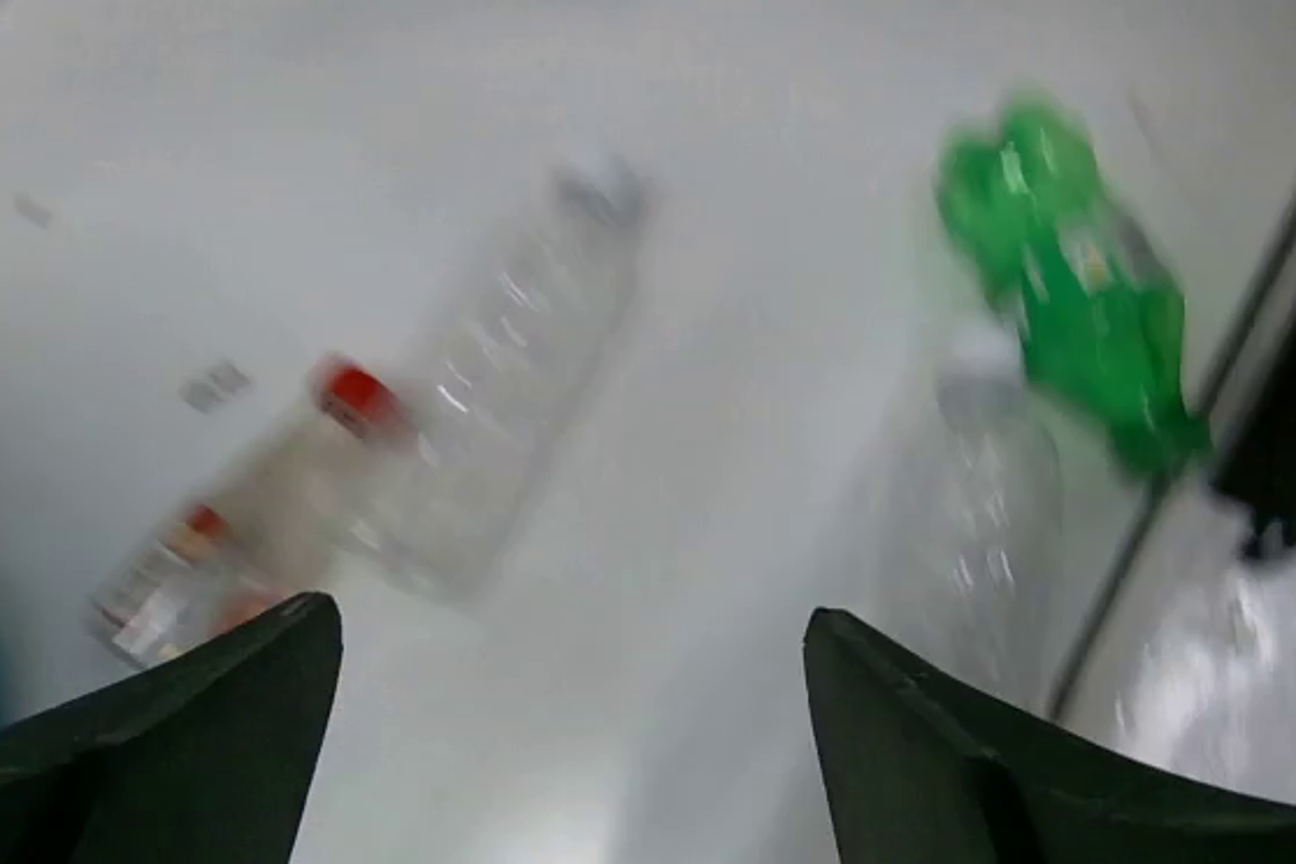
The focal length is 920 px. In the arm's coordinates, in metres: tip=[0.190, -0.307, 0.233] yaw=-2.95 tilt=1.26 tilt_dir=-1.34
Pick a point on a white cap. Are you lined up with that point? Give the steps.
White cap: pixel (595, 175)
Where the gripper would land if lowered straight down: (654, 772)
Offset right in the picture ≈ -0.024 m
Offset up in the picture ≈ 0.286 m
Picture right, in the arm's axes = (cos(yaw), sin(yaw)) = (cos(-2.95), sin(-2.95)) = (-0.982, -0.190)
Picture up, in the arm's axes = (-sin(yaw), cos(yaw)) = (0.190, -0.982)
Move = offset right × picture right + offset up × picture up = -0.024 × (-0.982, -0.190) + 0.286 × (0.190, -0.982) = (0.078, -0.276) m
Target = tip + move = (0.190, -0.307) + (0.078, -0.276) = (0.268, -0.583) m
Distance to move = √(0.078² + (-0.276)²) = 0.287 m
Lined up (within 0.02 m)? 0.287 ≥ 0.02, so no
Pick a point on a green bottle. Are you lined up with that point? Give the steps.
Green bottle: pixel (1064, 263)
Where the gripper would land if lowered straight down: (654, 772)
Offset right in the picture ≈ 0.169 m
Offset up in the picture ≈ 0.186 m
Picture right, in the arm's axes = (cos(yaw), sin(yaw)) = (cos(-2.95), sin(-2.95)) = (-0.982, -0.190)
Picture up, in the arm's axes = (-sin(yaw), cos(yaw)) = (0.190, -0.982)
Move = offset right × picture right + offset up × picture up = 0.169 × (-0.982, -0.190) + 0.186 × (0.190, -0.982) = (-0.131, -0.215) m
Target = tip + move = (0.190, -0.307) + (-0.131, -0.215) = (0.059, -0.522) m
Distance to move = √((-0.131)² + (-0.215)²) = 0.252 m
Lined up (within 0.02 m)? 0.252 ≥ 0.02, so no
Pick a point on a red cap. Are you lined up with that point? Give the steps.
Red cap: pixel (354, 391)
Where the gripper would land if lowered straight down: (654, 772)
Offset right in the picture ≈ -0.125 m
Offset up in the picture ≈ 0.157 m
Picture right, in the arm's axes = (cos(yaw), sin(yaw)) = (cos(-2.95), sin(-2.95)) = (-0.982, -0.190)
Picture up, in the arm's axes = (-sin(yaw), cos(yaw)) = (0.190, -0.982)
Move = offset right × picture right + offset up × picture up = -0.125 × (-0.982, -0.190) + 0.157 × (0.190, -0.982) = (0.153, -0.130) m
Target = tip + move = (0.190, -0.307) + (0.153, -0.130) = (0.343, -0.437) m
Distance to move = √(0.153² + (-0.130)²) = 0.201 m
Lined up (within 0.02 m)? 0.201 ≥ 0.02, so no
